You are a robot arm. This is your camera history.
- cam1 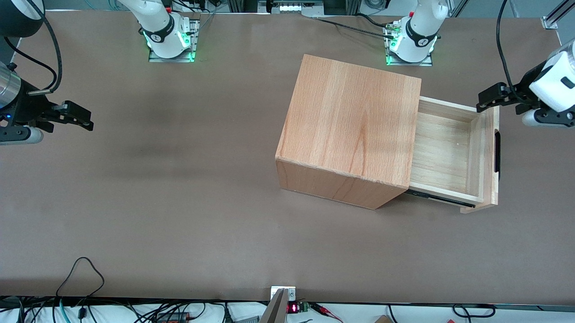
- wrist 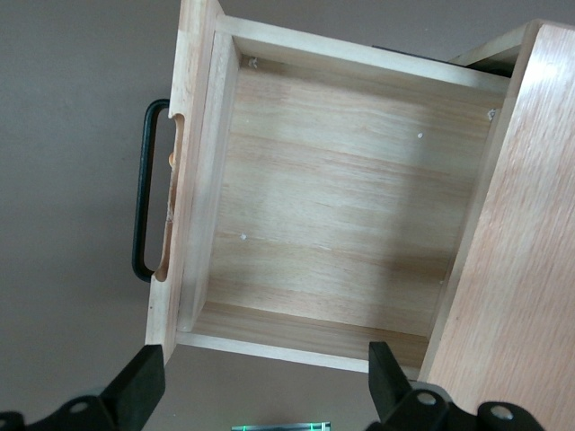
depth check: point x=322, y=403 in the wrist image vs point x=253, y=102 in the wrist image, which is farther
Point x=322, y=403 in the wrist image
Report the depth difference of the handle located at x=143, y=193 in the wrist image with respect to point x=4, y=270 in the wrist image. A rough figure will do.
-28 cm
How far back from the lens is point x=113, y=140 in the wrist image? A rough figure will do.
56 cm
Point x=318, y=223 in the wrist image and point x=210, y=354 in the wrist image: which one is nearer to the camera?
Point x=318, y=223 in the wrist image
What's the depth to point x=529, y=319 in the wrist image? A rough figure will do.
27 cm
